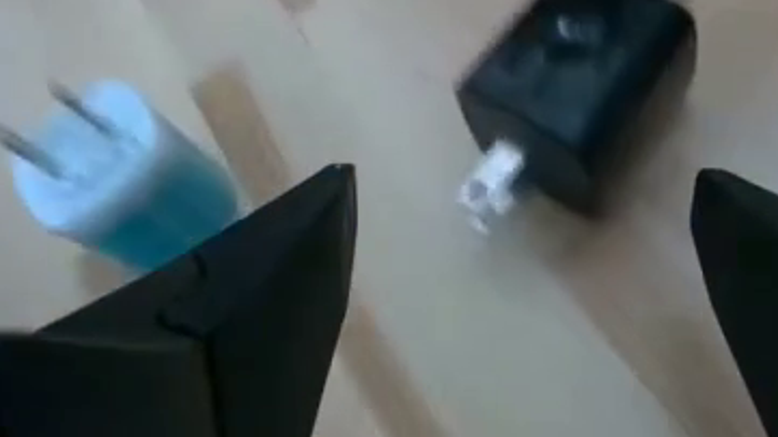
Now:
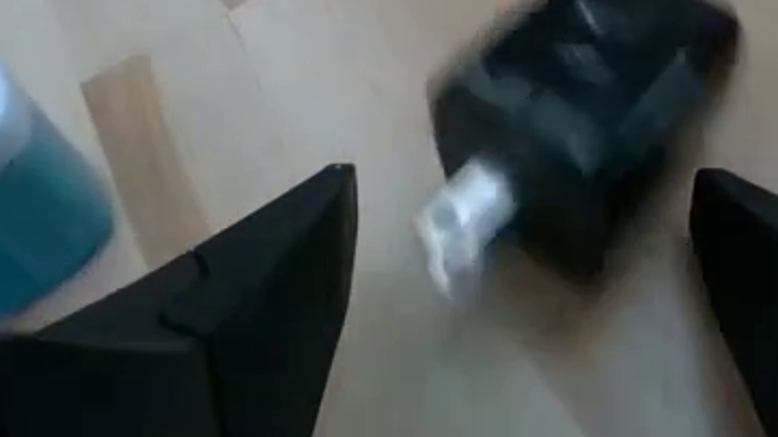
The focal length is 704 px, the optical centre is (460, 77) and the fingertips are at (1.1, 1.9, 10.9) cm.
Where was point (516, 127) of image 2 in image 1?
[522, 119]
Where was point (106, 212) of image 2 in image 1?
[229, 190]
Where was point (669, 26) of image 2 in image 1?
[634, 27]
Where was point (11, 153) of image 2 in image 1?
[167, 169]
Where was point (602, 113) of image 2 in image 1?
[585, 103]
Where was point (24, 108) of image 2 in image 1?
[167, 133]
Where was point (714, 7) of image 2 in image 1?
[671, 3]
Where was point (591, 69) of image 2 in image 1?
[574, 68]
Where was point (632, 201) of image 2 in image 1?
[617, 162]
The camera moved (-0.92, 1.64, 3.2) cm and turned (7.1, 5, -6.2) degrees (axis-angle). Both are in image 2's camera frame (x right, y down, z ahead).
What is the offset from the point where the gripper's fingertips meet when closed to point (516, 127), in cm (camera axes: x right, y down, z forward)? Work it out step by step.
In image 1: (522, 119)
Lens distortion: small
Without the rotation = (522, 119) rotated by (-7.1, -5, 6.2) degrees = (451, 210)
Disparity in y = 210 - 127 = 83 px
Pixels from centre = 210 - 77 = 133 px
Depth = (focal length * move down - pixels from centre * move ahead) / disparity = (704 * 1.64 - 133 * 3.2) / 83 = (1154.56 - 425.6) / 83 = 728.96 / 83 = 8.8 cm
Right of the camera = (x - centre x) * depth / focal length = (516 - 460) * 8.8 / 704 = 0.7 cm
Down from the camera = (y - centre y) * depth / focal length = (127 - 77) * 8.8 / 704 = 0.6 cm
From the fingertips = (right, down, depth) - fingertips = (0.7, 0.6, 8.8) - (1.1, 1.9, 10.9) = (-0.4, -1.3, -2.1) cm
Between the fingers? no
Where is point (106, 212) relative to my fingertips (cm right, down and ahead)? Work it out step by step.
In image 1: (229, 190)
Lens distortion: small
Without the rotation = (229, 190) rotated by (-7.1, -5, 6.2) degrees = (135, 256)
Disparity in y = 256 - 212 = 44 px
Pixels from centre = 256 - 77 = 179 px
Depth = (focal length * move down - pixels from centre * move ahead) / disparity = (704 * 1.64 - 179 * 3.2) / 44 = (1154.56 - 572.8) / 44 = 581.76 / 44 = 13.2 cm
Right of the camera = (x - centre x) * depth / focal length = (106 - 460) * 13.2 / 704 = -6.6 cm
Down from the camera = (y - centre y) * depth / focal length = (212 - 77) * 13.2 / 704 = 2.5 cm
From the fingertips = (right, down, depth) - fingertips = (-6.6, 2.5, 13.2) - (1.1, 1.9, 10.9) = (-7.7, 0.6, 2.3) cm
Between the fingers? no
